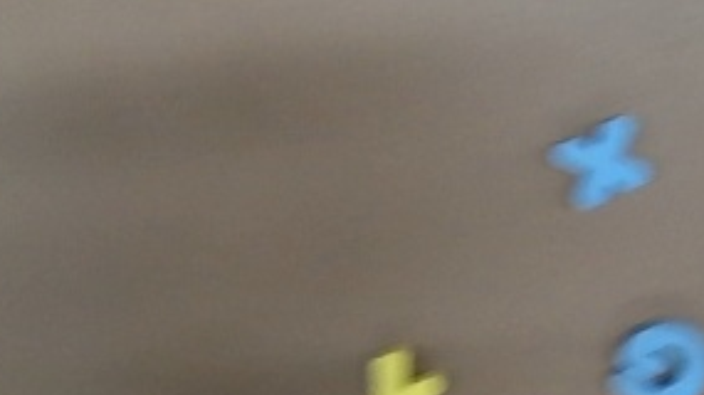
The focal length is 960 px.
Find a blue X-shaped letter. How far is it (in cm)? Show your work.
Location: (599, 159)
Edges: (589, 133), (618, 193)
Size in the image = √((618 - 589)² + (193 - 133)²) = 67 px
Real size ≈ 2.2 cm
Distance from the camera = focal length · real size / size in the image = 960 · 2.2 / 67 = 31.5 cm
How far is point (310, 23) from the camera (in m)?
0.304
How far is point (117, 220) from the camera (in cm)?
32.7
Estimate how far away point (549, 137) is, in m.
0.313
